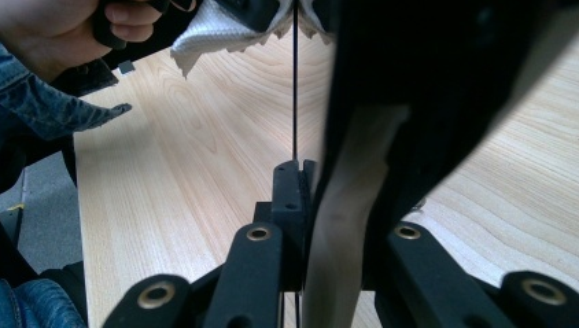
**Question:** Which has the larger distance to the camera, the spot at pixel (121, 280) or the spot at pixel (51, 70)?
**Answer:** The more distant is the spot at pixel (51, 70).

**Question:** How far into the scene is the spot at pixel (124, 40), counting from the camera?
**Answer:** Roughly 9.1 inches.

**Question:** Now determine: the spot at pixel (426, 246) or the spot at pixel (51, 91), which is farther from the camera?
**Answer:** The spot at pixel (51, 91), it's more distant.

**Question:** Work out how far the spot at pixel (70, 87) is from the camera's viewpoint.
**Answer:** I'd estimate 9.7 inches.

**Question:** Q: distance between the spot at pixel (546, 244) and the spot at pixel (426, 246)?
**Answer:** Roughly 5.9 inches.

